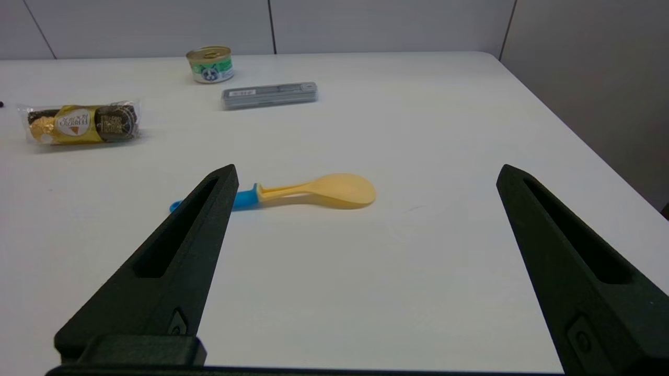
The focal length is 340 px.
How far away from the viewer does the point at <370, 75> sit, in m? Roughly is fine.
0.60 m

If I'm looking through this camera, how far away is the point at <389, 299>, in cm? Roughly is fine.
26 cm

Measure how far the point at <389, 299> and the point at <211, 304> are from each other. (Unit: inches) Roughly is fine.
6 in

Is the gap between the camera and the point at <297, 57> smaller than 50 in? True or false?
true

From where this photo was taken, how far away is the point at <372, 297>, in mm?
266 mm

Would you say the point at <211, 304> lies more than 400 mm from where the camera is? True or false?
false

